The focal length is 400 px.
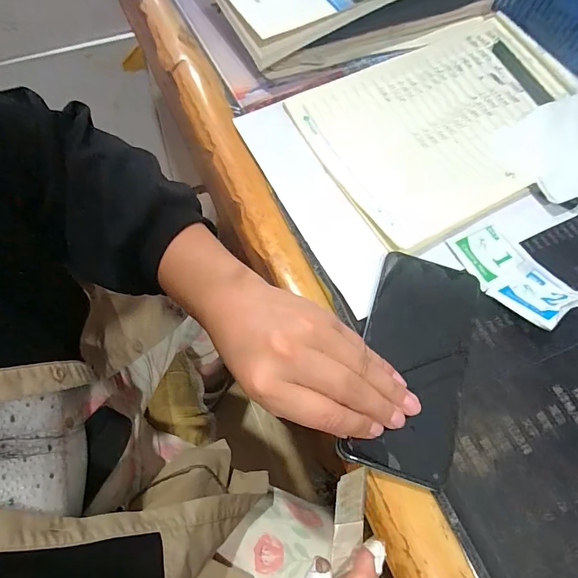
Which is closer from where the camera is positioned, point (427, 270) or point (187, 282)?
point (187, 282)

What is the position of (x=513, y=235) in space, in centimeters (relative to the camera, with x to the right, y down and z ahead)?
(17.8, -3.9, 34.9)

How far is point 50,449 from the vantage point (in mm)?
256

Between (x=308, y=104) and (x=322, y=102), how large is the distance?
0.49 inches

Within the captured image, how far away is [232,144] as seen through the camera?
364mm

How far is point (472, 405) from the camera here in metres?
0.279

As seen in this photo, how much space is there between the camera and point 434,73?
423 millimetres

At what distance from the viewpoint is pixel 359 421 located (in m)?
0.235

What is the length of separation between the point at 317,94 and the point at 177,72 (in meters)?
0.139

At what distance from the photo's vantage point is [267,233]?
13.00 inches

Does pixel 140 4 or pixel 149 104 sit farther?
pixel 149 104

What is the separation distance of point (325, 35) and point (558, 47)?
0.737 feet

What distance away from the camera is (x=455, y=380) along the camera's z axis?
0.286 meters

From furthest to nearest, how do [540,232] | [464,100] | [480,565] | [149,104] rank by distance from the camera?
1. [149,104]
2. [464,100]
3. [540,232]
4. [480,565]

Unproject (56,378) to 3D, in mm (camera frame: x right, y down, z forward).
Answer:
(-175, 67, 274)

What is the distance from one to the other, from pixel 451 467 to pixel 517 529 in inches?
2.04

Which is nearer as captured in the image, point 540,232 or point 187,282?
point 187,282

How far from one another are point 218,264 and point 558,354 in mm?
256

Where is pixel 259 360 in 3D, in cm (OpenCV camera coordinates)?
(-1.8, 4.2, 21.7)

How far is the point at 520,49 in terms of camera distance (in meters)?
0.437

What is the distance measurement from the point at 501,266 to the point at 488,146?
12.5cm

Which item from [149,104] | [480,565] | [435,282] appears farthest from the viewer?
[149,104]

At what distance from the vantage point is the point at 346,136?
373 millimetres
